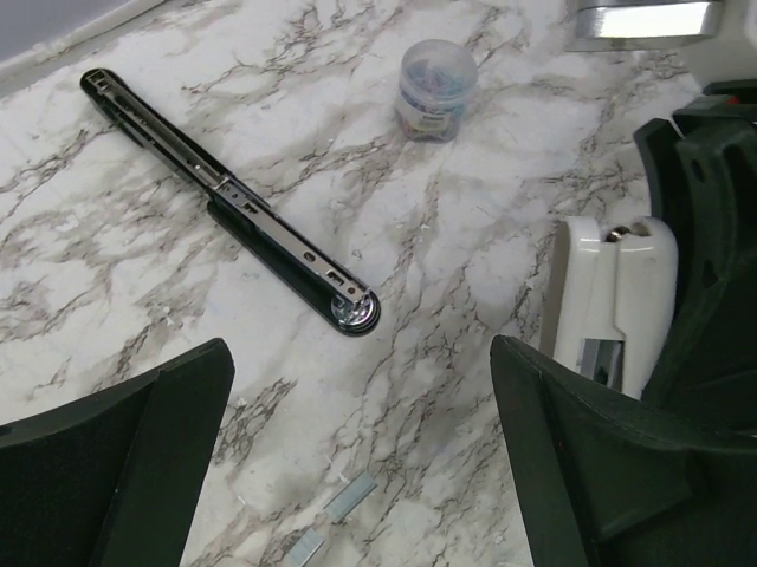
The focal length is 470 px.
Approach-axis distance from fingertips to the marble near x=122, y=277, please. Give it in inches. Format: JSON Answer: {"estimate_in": 5.3}
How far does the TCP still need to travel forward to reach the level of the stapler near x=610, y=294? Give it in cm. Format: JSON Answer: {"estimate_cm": 2.2}
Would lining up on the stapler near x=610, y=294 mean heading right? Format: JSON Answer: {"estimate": true}
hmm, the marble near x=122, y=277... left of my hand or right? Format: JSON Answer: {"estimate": "left"}
